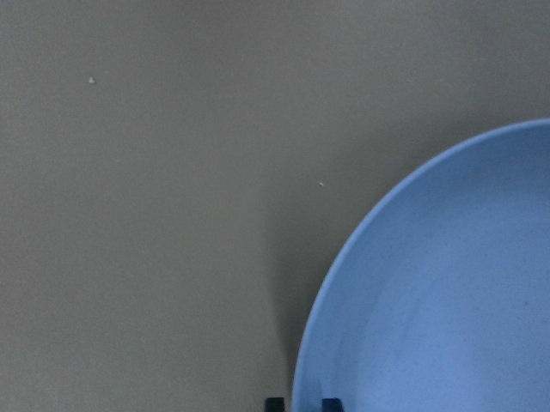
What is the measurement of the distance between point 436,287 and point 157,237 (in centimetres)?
12.0

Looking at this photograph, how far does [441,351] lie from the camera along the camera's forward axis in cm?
16.8

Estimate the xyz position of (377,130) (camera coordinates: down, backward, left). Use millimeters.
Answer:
(-35, -177, -45)

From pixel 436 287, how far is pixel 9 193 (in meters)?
0.182

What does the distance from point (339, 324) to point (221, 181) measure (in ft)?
0.251

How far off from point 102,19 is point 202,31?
43mm

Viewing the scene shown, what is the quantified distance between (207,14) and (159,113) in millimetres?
50

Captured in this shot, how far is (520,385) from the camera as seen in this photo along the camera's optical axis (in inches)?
6.59

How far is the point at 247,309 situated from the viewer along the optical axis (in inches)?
6.59

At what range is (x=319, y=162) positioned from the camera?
0.572ft

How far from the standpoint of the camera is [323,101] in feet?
0.580

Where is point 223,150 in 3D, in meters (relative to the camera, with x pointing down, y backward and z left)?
(-0.025, -0.172, 0.022)

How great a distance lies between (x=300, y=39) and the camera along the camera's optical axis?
178mm

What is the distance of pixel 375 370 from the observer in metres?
0.164

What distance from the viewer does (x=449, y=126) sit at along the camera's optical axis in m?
0.179

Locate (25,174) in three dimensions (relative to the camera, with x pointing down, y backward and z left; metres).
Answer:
(-0.014, -0.166, 0.104)

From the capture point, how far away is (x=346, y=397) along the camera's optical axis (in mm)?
161

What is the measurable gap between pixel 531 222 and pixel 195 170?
146mm
